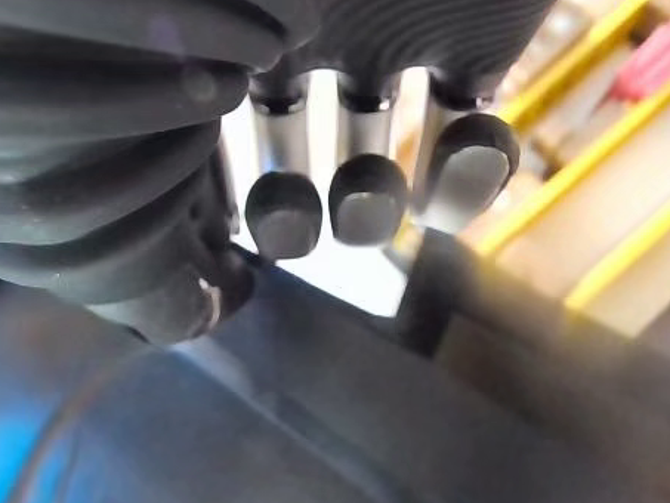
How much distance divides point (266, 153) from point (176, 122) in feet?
0.19

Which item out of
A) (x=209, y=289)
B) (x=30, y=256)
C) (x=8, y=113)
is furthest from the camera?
(x=209, y=289)

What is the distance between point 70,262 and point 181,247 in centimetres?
2.1

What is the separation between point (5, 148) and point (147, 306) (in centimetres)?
4.8

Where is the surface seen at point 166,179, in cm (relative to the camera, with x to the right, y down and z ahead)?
(-2.6, -1.1, 6.7)

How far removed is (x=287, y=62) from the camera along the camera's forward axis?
3.52 inches

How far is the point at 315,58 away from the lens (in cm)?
8.6

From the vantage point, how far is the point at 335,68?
0.298ft

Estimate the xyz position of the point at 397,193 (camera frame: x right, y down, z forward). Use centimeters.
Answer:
(1.6, -1.4, 11.3)

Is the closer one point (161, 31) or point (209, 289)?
point (161, 31)

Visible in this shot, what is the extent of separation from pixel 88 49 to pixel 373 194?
7.3cm

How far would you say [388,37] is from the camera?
7.9 centimetres

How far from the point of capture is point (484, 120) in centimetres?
10.0

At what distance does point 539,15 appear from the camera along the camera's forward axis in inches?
3.19

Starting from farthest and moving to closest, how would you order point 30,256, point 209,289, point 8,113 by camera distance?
point 209,289
point 30,256
point 8,113

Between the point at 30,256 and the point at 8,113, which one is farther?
the point at 30,256

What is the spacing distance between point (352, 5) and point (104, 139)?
0.04 meters

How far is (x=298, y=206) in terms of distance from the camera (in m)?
0.11

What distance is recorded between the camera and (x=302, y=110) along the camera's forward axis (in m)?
0.11

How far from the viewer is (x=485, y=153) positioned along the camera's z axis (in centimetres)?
10.2

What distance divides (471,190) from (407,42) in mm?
44

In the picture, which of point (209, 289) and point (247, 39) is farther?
point (209, 289)

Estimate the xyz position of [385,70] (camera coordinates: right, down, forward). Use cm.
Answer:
(1.0, -3.6, 9.1)
